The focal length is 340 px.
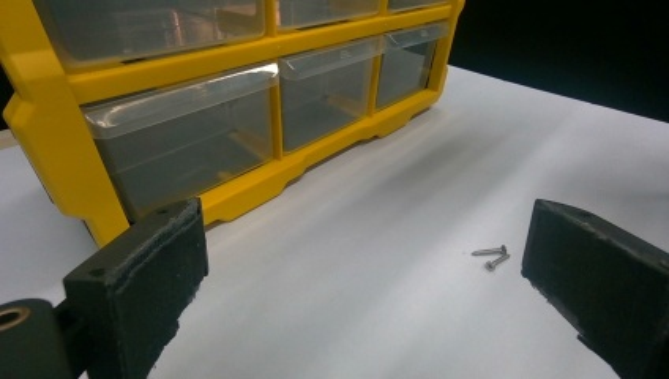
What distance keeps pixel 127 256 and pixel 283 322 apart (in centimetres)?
14.7

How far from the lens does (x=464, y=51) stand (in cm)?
69.3

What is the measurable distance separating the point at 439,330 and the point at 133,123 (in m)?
0.201

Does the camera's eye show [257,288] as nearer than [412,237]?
Yes

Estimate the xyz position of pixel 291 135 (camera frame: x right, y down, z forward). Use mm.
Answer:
(-36, -45, 281)

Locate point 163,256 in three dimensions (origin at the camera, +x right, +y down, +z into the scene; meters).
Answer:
(-0.036, 0.014, 0.071)

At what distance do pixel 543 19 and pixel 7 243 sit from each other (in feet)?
2.520

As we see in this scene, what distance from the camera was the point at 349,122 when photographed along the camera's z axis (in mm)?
334

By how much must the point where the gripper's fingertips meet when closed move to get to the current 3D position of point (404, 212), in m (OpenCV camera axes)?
(0.047, 0.011, 0.162)

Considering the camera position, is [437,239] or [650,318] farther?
[437,239]

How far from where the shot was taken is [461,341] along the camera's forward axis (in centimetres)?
19.1

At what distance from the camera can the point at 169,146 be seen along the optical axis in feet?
0.683

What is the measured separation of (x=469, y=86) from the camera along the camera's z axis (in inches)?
19.79

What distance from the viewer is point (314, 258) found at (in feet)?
0.768

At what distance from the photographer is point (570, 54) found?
605 millimetres

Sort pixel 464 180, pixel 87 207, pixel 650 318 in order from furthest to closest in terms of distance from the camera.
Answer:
pixel 464 180
pixel 87 207
pixel 650 318

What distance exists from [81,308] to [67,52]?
0.145 metres

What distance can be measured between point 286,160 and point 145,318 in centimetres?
22.2

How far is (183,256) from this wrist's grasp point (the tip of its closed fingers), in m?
0.057

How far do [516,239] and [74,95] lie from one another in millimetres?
286

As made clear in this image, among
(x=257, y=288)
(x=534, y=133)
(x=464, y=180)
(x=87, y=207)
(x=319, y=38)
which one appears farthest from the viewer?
(x=534, y=133)

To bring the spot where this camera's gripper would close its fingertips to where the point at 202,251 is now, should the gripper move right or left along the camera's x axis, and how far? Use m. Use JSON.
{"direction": "left", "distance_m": 0.042}

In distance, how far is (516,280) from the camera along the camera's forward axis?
0.227 meters

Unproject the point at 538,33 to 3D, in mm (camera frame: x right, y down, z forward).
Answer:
(367, -280, 610)

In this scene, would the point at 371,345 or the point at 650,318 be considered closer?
the point at 650,318

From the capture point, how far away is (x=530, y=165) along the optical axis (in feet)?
1.115

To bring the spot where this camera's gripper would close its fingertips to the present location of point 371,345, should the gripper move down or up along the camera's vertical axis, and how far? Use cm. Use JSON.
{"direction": "down", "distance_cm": 7.8}
